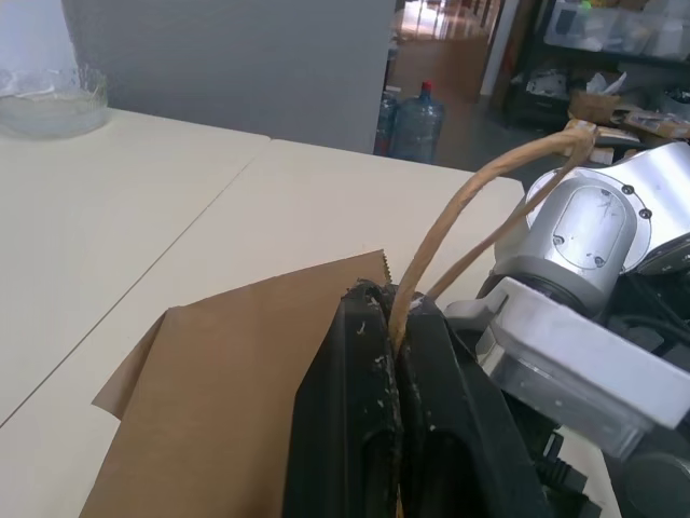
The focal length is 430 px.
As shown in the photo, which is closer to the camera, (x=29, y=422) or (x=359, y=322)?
(x=359, y=322)

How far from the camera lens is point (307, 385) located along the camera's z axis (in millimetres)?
66

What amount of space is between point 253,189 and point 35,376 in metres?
0.318

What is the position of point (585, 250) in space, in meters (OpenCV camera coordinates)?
(0.099, -0.005, 0.175)

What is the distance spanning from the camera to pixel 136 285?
38.3 cm

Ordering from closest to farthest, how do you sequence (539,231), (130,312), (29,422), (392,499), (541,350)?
1. (392,499)
2. (541,350)
3. (539,231)
4. (29,422)
5. (130,312)

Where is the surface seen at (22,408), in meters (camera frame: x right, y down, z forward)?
(-0.214, 0.097, 0.279)

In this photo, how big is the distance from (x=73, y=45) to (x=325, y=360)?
3.013 ft

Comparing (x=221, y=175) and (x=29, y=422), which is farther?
(x=221, y=175)

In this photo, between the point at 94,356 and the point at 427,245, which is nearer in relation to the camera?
the point at 427,245

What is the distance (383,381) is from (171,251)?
40.8 centimetres

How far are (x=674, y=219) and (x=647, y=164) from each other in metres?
0.033

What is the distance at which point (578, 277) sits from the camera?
0.554 feet

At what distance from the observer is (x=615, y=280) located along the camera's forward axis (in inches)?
7.02

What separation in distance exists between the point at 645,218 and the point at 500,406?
181 millimetres

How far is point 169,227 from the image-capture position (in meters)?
0.459

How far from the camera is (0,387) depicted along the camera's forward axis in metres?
0.288

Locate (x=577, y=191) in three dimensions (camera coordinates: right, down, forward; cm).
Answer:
(10.5, -3.2, 19.2)

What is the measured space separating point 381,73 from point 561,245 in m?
0.633

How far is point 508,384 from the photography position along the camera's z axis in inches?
4.69

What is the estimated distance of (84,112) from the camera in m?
0.623

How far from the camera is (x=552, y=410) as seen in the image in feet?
0.380

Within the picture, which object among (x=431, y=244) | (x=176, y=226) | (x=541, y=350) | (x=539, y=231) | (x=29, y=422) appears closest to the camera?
(x=431, y=244)
